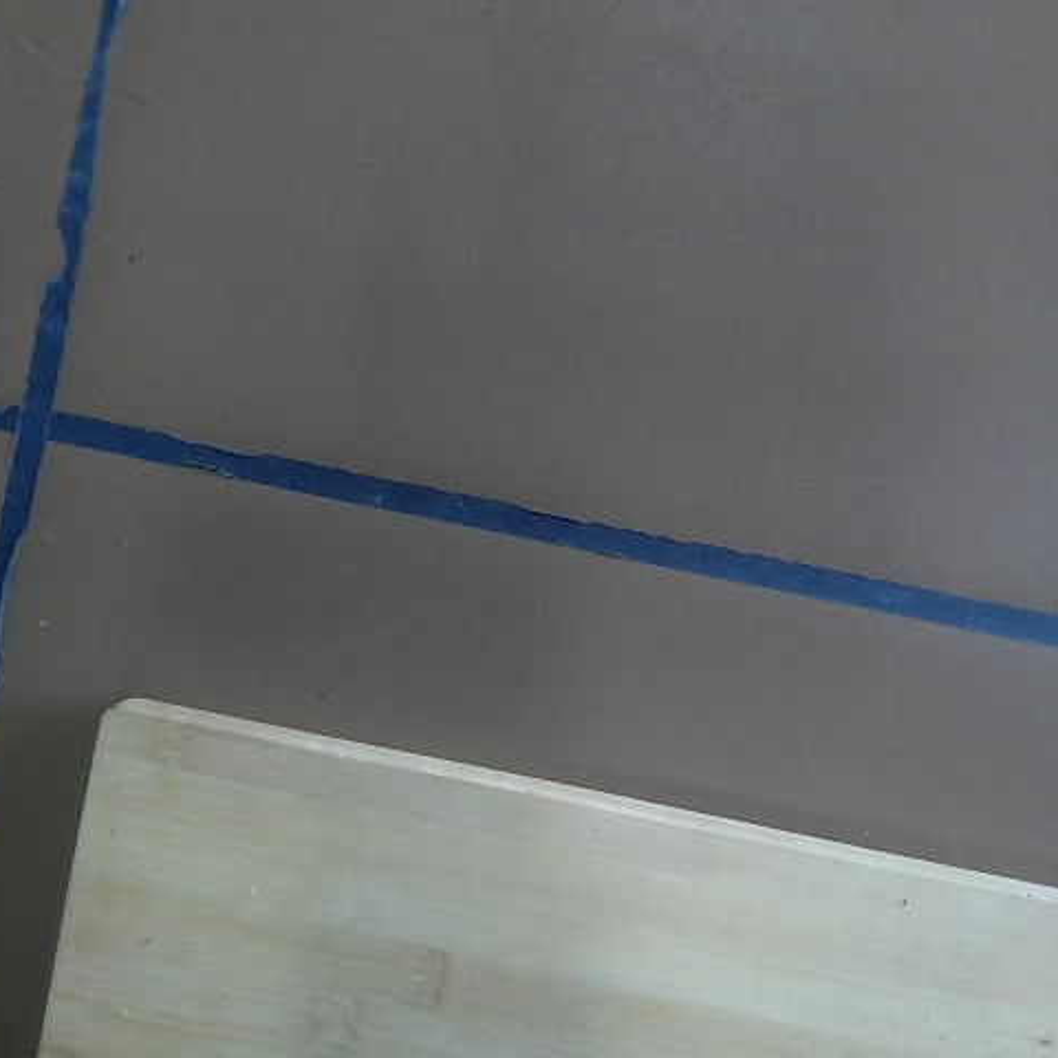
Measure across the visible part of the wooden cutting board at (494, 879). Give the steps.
Real size ≈ 28.8 cm
Opposite edges: (71, 879), (999, 879)
Size in the image = 999 - 71 = 928 px
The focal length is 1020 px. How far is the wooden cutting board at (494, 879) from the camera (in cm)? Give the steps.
Depth = focal length · real size / size in the image = 1020 · 28.8 / 928 = 31.7 cm
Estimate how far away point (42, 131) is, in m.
0.33
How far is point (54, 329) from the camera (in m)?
0.33
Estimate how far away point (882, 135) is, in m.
0.32
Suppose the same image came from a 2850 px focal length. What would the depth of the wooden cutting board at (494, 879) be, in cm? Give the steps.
Depth = focal length · real size / size in the image = 2850 · 28.8 / 928 = 88.4 cm
